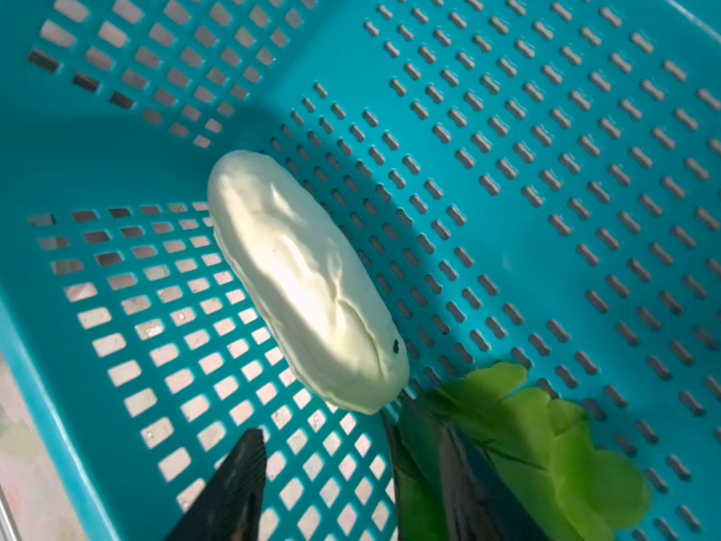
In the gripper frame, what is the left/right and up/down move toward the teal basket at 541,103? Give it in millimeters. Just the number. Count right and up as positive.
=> [+84, +72]
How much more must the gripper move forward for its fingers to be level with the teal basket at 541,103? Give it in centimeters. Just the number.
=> 9.4
